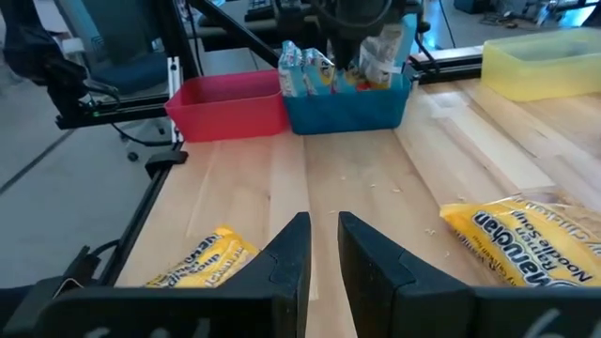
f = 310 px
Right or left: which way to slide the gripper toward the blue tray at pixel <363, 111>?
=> Right
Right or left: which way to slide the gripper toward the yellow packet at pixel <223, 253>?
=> Left
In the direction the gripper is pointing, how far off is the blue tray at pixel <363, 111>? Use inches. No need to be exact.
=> 14 inches
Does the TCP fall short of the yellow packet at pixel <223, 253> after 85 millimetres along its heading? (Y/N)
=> Y
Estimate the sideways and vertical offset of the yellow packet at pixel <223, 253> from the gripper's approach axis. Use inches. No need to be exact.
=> Left: 3 inches, then down: 4 inches
